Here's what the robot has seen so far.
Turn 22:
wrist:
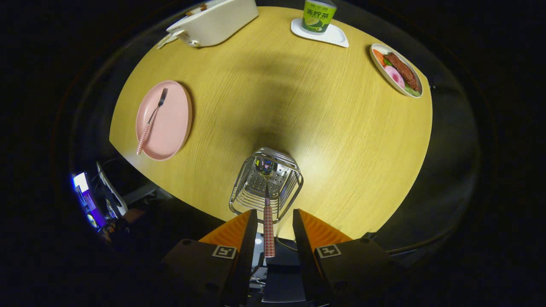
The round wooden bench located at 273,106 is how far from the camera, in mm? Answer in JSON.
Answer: {"value_mm": 235}
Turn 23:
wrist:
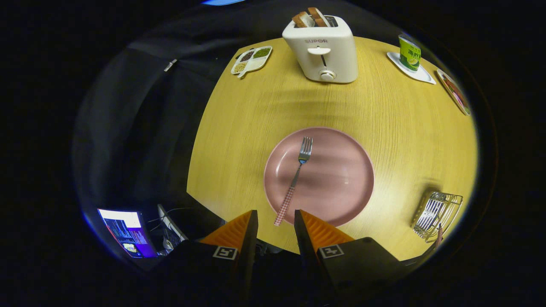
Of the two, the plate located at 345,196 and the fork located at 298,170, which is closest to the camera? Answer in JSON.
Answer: {"value": "plate"}
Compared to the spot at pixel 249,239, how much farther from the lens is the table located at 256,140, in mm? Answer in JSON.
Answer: {"value_mm": 252}
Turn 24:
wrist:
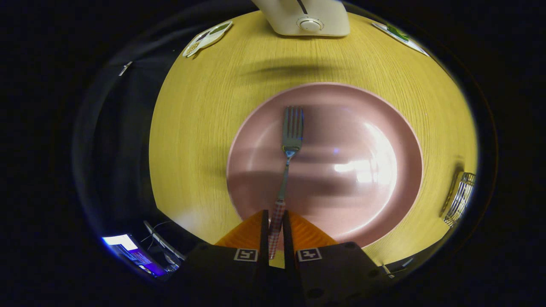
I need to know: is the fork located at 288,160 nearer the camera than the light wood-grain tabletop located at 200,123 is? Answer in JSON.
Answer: {"value": true}
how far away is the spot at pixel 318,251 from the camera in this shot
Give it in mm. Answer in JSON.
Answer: {"value_mm": 63}
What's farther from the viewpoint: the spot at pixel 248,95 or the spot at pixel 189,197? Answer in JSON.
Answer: {"value": "spot at pixel 189,197"}
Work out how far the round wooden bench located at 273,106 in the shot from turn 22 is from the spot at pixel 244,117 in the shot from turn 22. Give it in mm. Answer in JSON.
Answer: {"value_mm": 58}
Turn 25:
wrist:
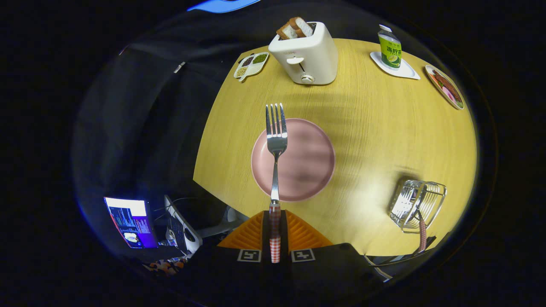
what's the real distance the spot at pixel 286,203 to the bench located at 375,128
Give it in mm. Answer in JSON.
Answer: {"value_mm": 293}
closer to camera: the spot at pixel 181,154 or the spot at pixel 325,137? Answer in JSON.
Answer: {"value": "spot at pixel 325,137"}
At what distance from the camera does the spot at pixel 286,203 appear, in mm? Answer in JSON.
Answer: {"value_mm": 332}
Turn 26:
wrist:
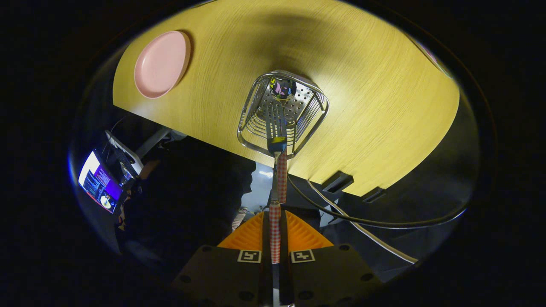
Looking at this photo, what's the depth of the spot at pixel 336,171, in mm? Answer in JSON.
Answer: {"value_mm": 312}
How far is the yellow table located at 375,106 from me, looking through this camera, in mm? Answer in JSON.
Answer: {"value_mm": 175}
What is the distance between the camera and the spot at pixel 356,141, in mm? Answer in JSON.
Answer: {"value_mm": 237}
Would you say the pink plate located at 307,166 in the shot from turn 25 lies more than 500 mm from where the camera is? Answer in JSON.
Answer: {"value": false}
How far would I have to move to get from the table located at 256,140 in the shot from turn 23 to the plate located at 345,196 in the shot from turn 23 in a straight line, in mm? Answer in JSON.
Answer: {"value_mm": 246}
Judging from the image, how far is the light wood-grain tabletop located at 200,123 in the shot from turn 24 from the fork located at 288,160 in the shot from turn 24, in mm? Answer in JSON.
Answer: {"value_mm": 166}
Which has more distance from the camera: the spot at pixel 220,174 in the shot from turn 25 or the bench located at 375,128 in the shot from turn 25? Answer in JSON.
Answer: {"value": "spot at pixel 220,174 in the shot from turn 25"}
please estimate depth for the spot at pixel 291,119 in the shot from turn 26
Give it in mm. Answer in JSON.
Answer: {"value_mm": 227}
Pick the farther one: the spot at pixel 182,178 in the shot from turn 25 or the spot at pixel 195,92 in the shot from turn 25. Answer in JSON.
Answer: {"value": "spot at pixel 182,178 in the shot from turn 25"}
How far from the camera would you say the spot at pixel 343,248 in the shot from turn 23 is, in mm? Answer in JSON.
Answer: {"value_mm": 62}
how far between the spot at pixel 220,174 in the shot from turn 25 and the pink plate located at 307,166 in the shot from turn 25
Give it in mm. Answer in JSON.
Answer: {"value_mm": 304}
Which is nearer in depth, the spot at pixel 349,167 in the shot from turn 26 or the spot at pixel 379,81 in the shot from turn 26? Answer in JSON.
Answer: {"value": "spot at pixel 379,81 in the shot from turn 26"}
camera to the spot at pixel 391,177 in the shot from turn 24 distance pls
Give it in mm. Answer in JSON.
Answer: {"value_mm": 113}
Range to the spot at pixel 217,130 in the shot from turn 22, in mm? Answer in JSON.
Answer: {"value_mm": 252}
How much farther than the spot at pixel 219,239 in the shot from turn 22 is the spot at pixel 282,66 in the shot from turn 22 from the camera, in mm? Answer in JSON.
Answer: {"value_mm": 132}
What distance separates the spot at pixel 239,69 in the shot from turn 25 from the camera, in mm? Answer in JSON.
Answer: {"value_mm": 496}
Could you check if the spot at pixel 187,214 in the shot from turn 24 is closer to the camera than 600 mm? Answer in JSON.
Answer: {"value": true}
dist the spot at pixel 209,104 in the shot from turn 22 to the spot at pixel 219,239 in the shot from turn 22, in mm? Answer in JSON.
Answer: {"value_mm": 268}
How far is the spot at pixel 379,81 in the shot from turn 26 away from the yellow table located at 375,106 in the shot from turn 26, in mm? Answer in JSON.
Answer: {"value_mm": 52}
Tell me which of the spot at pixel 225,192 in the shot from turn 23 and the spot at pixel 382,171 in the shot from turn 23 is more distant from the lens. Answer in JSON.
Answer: {"value": "spot at pixel 225,192 in the shot from turn 23"}
